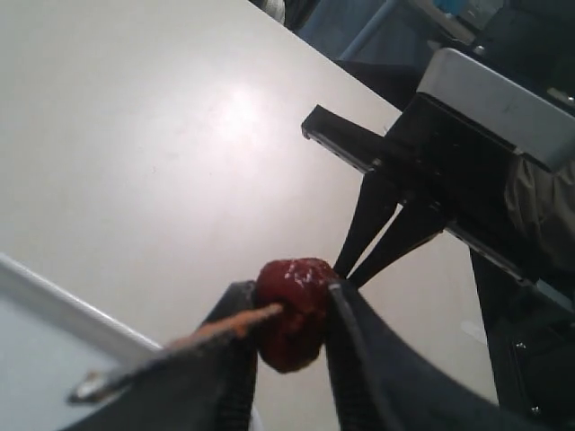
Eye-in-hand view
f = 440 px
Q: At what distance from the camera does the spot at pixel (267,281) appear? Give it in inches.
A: 4.6 inches
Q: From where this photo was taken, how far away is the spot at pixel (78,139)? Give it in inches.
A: 14.2 inches
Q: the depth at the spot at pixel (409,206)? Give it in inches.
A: 8.9 inches
